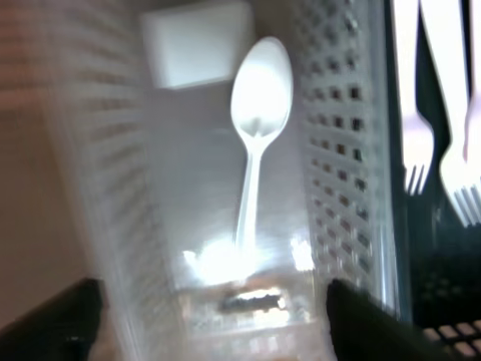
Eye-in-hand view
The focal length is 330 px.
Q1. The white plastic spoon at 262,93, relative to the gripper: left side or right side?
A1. My answer: right.

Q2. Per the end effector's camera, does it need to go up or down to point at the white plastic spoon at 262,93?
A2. Up from the camera's view.

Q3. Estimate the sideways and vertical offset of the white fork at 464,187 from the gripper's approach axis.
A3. It's 173 mm to the right and 27 mm down.

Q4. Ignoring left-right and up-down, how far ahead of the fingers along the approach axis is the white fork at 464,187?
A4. 124 mm more.

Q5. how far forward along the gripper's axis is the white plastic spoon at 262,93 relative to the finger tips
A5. Around 134 mm to go.

